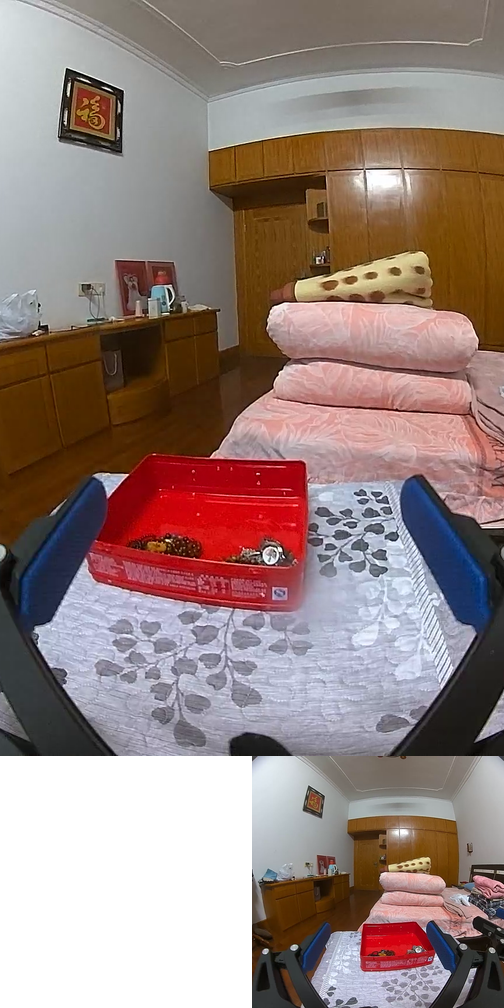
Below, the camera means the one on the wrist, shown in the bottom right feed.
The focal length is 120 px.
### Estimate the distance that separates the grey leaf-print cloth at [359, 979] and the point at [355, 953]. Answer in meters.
About 0.129 m

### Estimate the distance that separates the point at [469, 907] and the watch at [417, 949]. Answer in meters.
About 1.008 m

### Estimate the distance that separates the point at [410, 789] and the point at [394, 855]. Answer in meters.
About 2.258 m

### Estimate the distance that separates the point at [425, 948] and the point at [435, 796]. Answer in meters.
About 4.389 m

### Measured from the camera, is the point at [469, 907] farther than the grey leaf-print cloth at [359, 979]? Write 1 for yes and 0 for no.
1

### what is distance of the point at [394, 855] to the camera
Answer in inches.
About 138.1 in

